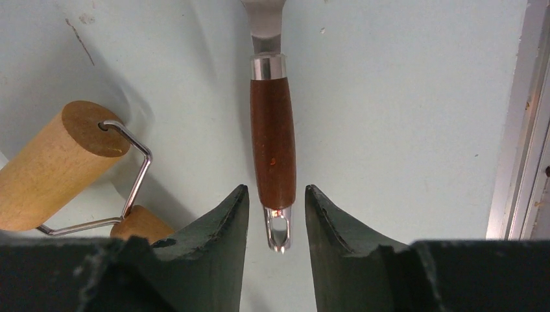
After rotating the image 180 degrees, would the brown wooden handle near (270, 92) be shown higher than the tan wooden roller near (73, 151)? -> No.
A horizontal line sweeps up the photo from the bottom edge. Which of the brown wooden handle near (270, 92) or the tan wooden roller near (73, 151) does it touch first? -> The tan wooden roller.
For the brown wooden handle near (270, 92) to have a smaller x coordinate than the tan wooden roller near (73, 151), which way must the x-axis increase across the image: right or left? -> Left.
After a top-bottom mirror of this image, would the tan wooden roller near (73, 151) sit in the left or right half? -> Left.
